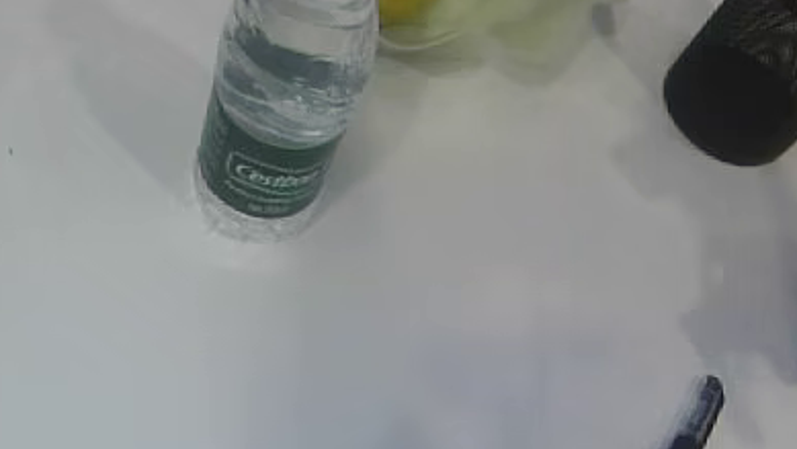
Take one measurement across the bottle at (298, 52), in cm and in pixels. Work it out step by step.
Real size ≈ 5.7 cm
Opposite edges: (223, 25), (368, 78)
Size in the image = √((368 - 223)² + (78 - 25)²) = 154 px
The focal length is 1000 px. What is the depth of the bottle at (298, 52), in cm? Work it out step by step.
Distance = focal length × real size / size in the image = 1000 × 5.7 / 154 = 37.0 cm
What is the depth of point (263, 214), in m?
0.433
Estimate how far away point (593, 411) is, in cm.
46.3
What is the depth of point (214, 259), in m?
0.450
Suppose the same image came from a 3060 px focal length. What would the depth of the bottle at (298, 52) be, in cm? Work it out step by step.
Distance = focal length × real size / size in the image = 3060 × 5.7 / 154 = 113.3 cm
